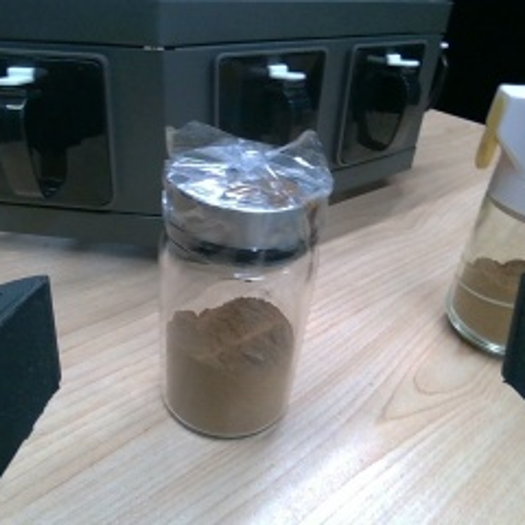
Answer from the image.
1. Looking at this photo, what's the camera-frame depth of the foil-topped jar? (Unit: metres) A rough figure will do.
0.16 m
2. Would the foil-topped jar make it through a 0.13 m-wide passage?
Yes
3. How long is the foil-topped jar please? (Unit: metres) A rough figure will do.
0.12 m
